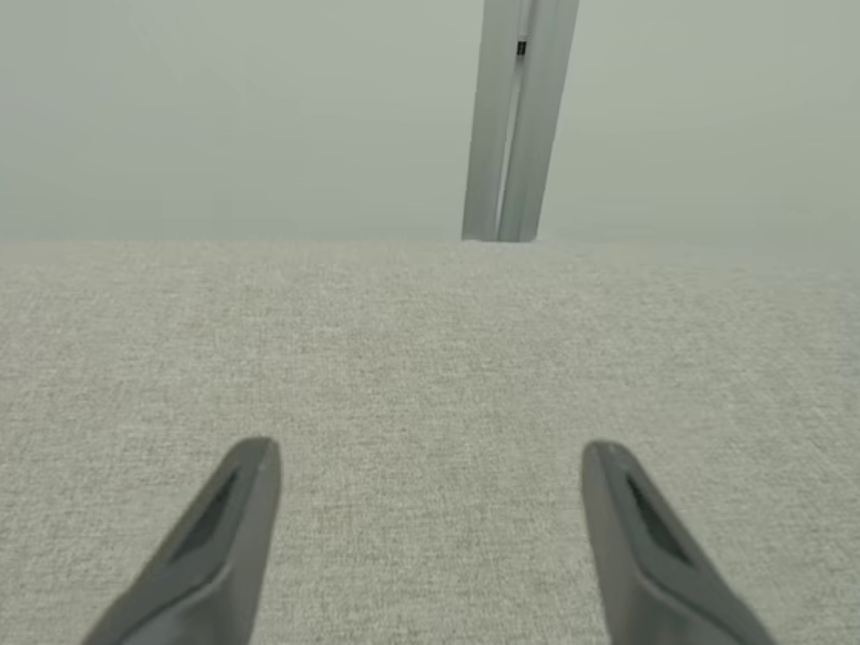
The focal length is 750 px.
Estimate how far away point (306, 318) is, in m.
0.317
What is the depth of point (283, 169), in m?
0.669
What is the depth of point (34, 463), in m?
0.234
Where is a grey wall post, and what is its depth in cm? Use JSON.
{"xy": [524, 65], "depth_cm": 64.0}
